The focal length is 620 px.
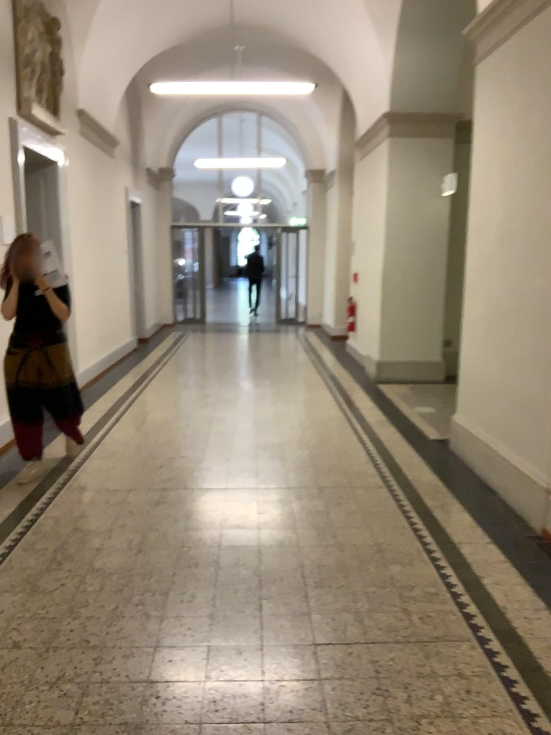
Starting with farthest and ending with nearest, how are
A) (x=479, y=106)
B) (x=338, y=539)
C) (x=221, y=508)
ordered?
1. (x=479, y=106)
2. (x=221, y=508)
3. (x=338, y=539)

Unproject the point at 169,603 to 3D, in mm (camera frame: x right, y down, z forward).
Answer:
(-449, 994, 2590)

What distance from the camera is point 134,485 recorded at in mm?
3924

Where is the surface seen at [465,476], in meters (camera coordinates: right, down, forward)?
(1.24, 0.73, 4.07)

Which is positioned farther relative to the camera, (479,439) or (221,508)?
(479,439)

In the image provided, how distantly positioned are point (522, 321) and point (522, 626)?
1723 millimetres

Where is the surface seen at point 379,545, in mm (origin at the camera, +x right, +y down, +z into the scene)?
(516, 909, 3125)

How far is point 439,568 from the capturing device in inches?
114

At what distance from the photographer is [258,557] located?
9.83ft

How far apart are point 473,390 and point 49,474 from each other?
2.95 meters

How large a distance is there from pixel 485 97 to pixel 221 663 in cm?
375

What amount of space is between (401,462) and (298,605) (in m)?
1.94

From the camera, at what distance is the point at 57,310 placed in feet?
13.5

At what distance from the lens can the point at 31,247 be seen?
13.0 ft

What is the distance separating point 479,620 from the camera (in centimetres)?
250

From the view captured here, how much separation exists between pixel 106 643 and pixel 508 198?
3.24m

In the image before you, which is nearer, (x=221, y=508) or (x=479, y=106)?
(x=221, y=508)

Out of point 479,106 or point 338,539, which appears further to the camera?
point 479,106

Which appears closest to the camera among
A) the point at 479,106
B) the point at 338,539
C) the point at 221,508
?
the point at 338,539

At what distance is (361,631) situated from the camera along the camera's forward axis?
2.41 metres

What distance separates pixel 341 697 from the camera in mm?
2049

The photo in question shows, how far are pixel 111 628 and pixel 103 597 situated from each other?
0.24m

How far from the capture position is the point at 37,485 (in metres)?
3.88
